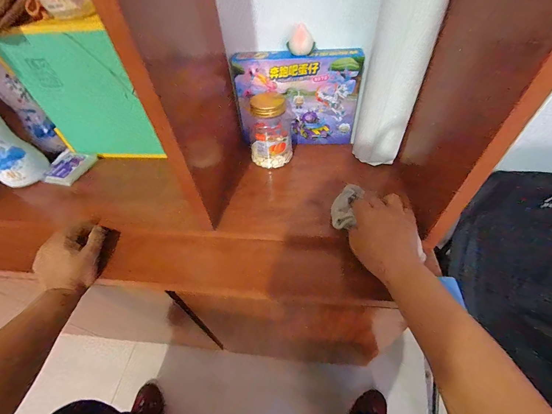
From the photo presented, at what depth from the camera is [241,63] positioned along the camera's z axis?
0.439 meters

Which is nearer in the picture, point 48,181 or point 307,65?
point 307,65

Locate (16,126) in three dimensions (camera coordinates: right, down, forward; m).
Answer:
(-0.549, -0.170, 0.522)

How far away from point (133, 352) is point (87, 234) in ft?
2.192

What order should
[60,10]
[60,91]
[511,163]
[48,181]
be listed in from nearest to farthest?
[60,10] < [60,91] < [48,181] < [511,163]

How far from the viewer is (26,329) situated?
1.014ft

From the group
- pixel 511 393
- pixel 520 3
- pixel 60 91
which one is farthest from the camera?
pixel 60 91

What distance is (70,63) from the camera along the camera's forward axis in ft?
1.402

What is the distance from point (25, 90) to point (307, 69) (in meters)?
0.547

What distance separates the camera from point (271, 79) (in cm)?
45.3

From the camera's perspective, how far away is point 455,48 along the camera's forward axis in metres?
0.396

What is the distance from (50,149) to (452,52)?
833 millimetres

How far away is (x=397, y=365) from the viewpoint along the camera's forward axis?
802 millimetres

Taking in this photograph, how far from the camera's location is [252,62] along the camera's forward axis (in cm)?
43.8

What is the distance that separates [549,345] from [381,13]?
87.6cm

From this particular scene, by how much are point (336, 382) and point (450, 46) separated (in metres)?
1.061

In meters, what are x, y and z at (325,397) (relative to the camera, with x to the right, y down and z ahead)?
(0.183, 0.711, 0.920)

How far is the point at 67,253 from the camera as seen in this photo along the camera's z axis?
0.378 metres

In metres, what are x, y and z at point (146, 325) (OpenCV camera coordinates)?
(-0.503, 0.462, 0.961)

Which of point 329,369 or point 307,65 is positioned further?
point 329,369

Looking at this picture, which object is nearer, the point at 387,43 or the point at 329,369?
the point at 387,43

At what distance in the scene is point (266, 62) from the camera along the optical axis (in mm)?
433

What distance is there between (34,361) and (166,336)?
2.503 feet
